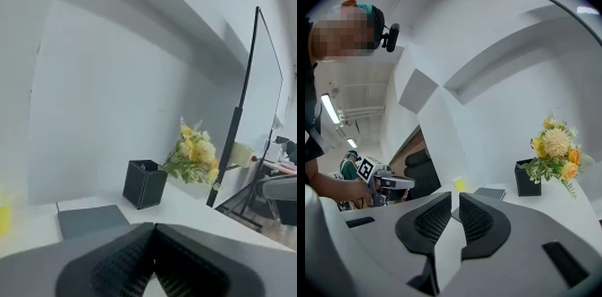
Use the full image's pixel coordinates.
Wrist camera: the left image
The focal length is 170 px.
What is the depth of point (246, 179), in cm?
271.3
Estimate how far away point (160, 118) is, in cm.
84.4
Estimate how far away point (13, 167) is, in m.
0.309
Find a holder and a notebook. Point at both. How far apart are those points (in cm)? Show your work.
Holder: pixel (144, 184), depth ≈ 45.3 cm
Notebook: pixel (91, 220), depth ≈ 36.3 cm
Gap across the image ≈ 13.8 cm
Depth gap = 45.3 - 36.3 = 9.0 cm
Total distance = √(gap across the image² + depth gap²) = √(13.8² + 9.0²) = 16.5 cm
